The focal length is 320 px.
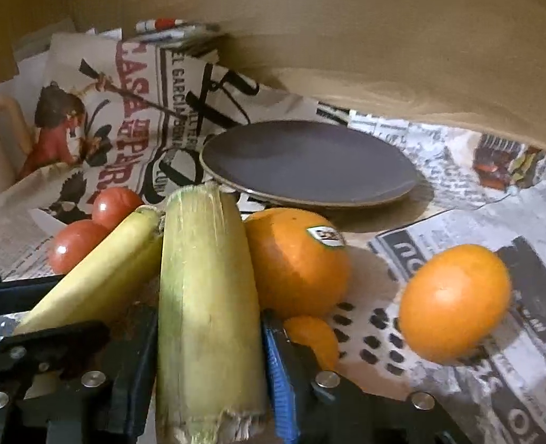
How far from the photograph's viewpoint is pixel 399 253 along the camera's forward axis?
0.696ft

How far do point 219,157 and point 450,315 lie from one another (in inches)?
9.04

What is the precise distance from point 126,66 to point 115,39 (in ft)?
0.121

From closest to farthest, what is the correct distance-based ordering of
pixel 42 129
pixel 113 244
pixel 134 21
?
pixel 113 244 → pixel 42 129 → pixel 134 21

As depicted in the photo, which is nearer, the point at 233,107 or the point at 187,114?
the point at 187,114

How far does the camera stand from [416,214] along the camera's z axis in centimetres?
24.5

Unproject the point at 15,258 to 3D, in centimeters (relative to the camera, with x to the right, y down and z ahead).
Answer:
(-19.7, 2.7, 19.3)

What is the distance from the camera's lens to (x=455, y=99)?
321mm

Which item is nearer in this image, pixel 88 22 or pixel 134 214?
pixel 134 214

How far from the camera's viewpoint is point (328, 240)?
0.154 meters

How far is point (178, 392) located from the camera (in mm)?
80

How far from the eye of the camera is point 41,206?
259 millimetres

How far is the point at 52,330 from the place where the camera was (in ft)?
0.357

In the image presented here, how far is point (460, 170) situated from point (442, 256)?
23.8 cm

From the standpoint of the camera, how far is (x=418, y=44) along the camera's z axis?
30.1 centimetres

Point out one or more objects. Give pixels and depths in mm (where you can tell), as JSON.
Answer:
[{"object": "banana", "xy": [100, 274], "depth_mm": 137}, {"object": "wooden wall", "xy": [426, 47], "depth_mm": 300}, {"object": "dark plate", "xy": [311, 164], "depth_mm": 304}, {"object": "small orange", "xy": [314, 339]}]

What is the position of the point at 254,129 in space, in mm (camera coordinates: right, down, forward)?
(-18, -101, 346)

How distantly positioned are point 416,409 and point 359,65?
0.364 metres
